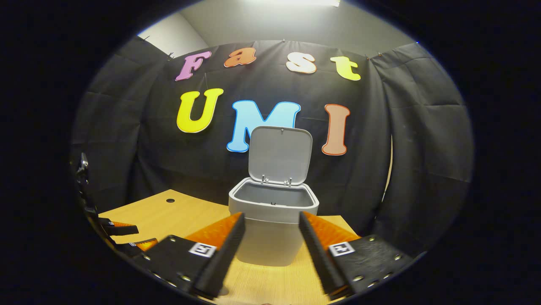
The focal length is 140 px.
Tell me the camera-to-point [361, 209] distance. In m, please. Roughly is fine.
0.64 meters
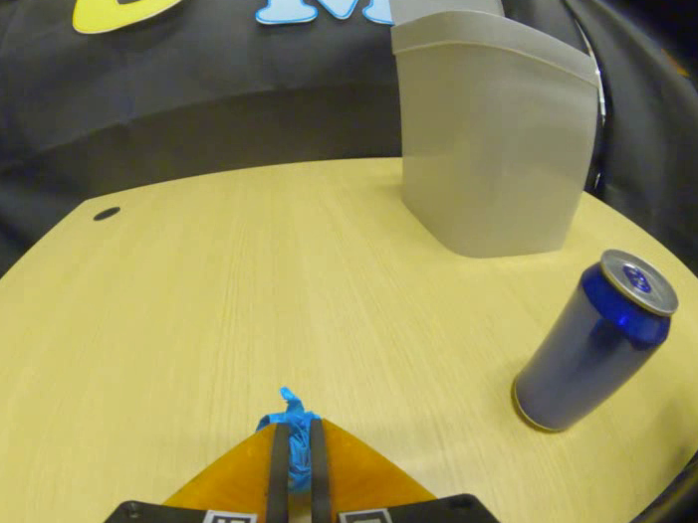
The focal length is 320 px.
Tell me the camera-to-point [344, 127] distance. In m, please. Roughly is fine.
0.64 meters
